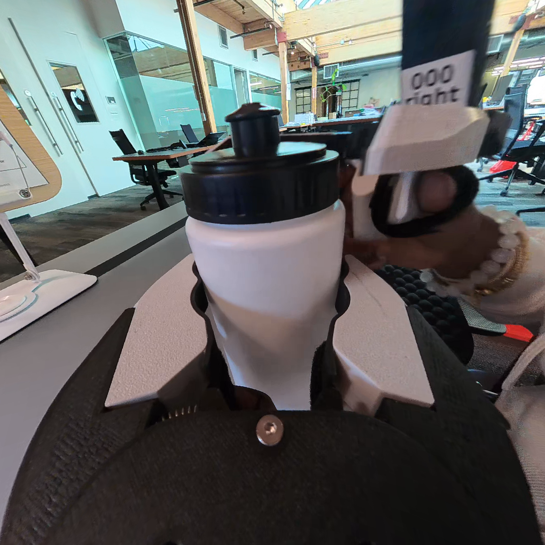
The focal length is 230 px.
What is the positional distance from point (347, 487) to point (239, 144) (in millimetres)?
95

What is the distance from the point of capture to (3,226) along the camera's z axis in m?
0.359

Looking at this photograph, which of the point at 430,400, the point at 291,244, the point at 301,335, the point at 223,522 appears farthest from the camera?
the point at 301,335

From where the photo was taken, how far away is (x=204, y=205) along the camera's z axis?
7.9cm

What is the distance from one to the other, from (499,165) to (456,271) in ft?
13.558

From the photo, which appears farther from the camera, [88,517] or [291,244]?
[291,244]

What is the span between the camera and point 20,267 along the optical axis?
2.117 meters

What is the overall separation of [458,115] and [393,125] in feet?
0.068

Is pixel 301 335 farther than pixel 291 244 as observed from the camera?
Yes

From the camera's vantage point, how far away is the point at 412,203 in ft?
0.302

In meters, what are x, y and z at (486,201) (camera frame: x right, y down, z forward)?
(2.317, -0.766, 2.474)

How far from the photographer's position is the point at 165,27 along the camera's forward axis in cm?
450.8

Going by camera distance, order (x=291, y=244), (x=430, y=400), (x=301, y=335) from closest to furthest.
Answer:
(x=430, y=400)
(x=291, y=244)
(x=301, y=335)

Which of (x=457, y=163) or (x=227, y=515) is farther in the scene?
(x=457, y=163)

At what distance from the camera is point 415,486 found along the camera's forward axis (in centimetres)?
4.1

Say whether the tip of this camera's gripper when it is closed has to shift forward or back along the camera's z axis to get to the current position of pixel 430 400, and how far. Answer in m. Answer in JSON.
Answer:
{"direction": "back", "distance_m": 0.085}

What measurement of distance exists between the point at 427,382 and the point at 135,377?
80 millimetres

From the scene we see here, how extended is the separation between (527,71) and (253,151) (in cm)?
834.9

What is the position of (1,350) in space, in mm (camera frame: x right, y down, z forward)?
(-351, 101, 296)

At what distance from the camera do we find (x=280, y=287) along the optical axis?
87 mm

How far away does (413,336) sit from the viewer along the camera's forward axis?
75mm

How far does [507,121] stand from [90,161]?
5.683m

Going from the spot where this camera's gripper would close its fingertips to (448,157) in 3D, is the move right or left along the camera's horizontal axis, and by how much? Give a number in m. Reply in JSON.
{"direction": "right", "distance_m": 0.049}

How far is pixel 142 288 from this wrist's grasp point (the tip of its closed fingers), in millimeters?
333

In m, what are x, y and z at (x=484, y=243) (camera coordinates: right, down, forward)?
(0.143, -0.020, 0.154)

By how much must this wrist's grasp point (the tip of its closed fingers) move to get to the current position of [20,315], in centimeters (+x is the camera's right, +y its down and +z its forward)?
(-38.7, 7.5, 20.8)

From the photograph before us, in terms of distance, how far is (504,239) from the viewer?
0.507ft
